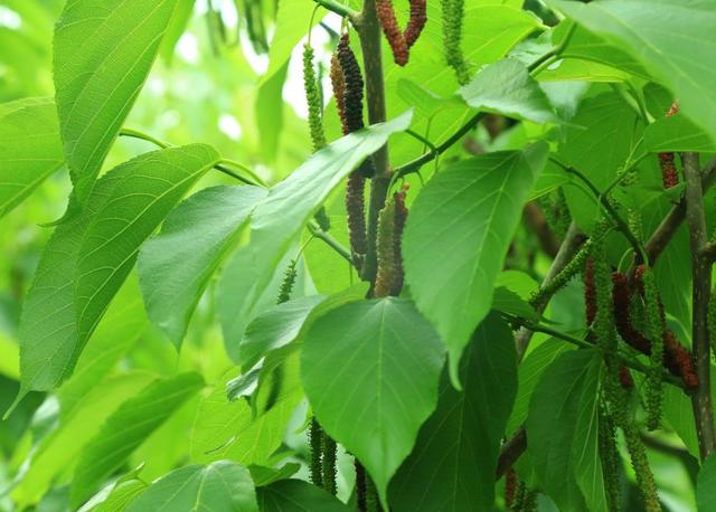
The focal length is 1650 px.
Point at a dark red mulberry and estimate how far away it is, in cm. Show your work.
Pixel: (350, 86)
Opposite edges: (346, 34), (355, 130)
Apparent span = √((355 − 346)² + (130 − 34)²) = 96 px
Physical span ≈ 4.9 cm
Distance = focal length × physical span / apparent span = 1650 × 4.9 / 96 = 84.2 cm
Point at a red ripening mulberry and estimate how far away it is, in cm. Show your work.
Pixel: (670, 345)
Opposite edges: (634, 273), (691, 388)
Apparent span = √((691 − 634)² + (388 − 273)²) = 128 px
Physical span ≈ 6.8 cm
Distance = focal length × physical span / apparent span = 1650 × 6.8 / 128 = 87.7 cm
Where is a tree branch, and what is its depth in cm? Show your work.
Pixel: (699, 305)
Opposite edges: (693, 153), (706, 455)
Apparent span = √((706 − 693)² + (455 − 153)²) = 302 px
Physical span ≈ 16.2 cm
Distance = focal length × physical span / apparent span = 1650 × 16.2 / 302 = 88.5 cm
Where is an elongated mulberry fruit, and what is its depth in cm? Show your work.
Pixel: (655, 350)
Opposite edges: (650, 268), (655, 428)
Apparent span = √((655 − 650)² + (428 − 268)²) = 160 px
Physical span ≈ 8.2 cm
Distance = focal length × physical span / apparent span = 1650 × 8.2 / 160 = 84.6 cm
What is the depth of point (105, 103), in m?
0.824
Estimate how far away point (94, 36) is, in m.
0.832
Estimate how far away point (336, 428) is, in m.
0.724
